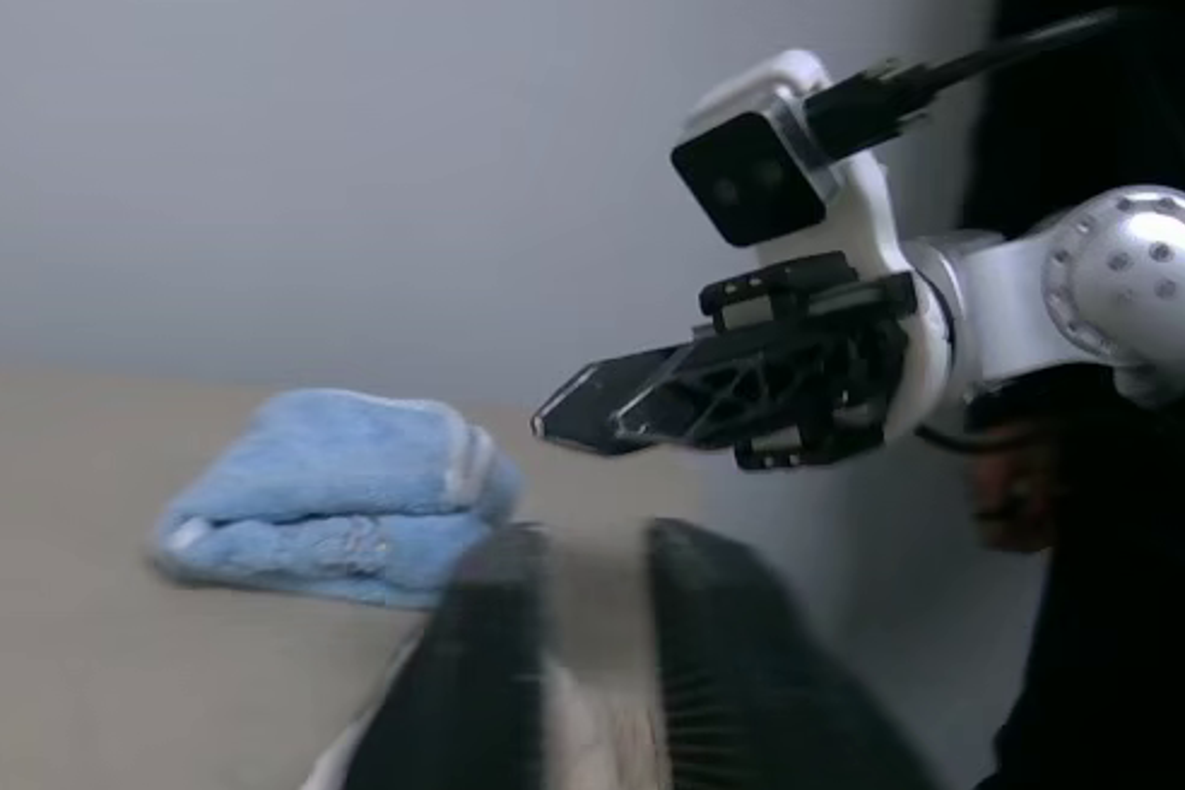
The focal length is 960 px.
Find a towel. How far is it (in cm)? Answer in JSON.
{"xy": [348, 497], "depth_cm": 42.8}
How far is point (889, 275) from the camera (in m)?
0.294
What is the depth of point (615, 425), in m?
0.294
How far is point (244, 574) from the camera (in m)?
0.427
